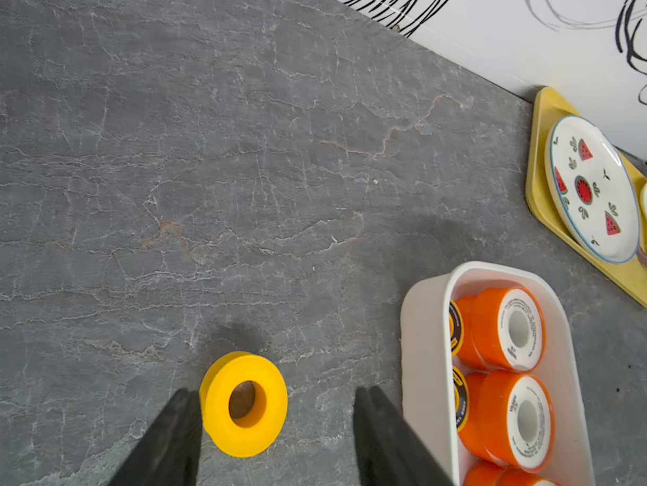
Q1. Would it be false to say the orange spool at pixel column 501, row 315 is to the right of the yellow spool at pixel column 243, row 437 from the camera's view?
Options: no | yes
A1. no

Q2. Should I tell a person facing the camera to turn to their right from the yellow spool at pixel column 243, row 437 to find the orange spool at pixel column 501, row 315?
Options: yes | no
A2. no

